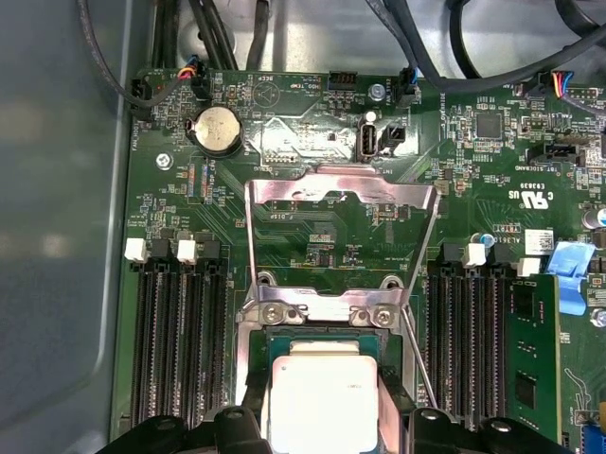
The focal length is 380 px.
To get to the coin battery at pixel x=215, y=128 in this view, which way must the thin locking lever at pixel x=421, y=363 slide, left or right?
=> left
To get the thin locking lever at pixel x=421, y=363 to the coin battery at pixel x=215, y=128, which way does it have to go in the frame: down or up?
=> up
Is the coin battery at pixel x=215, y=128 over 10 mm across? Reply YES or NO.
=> YES
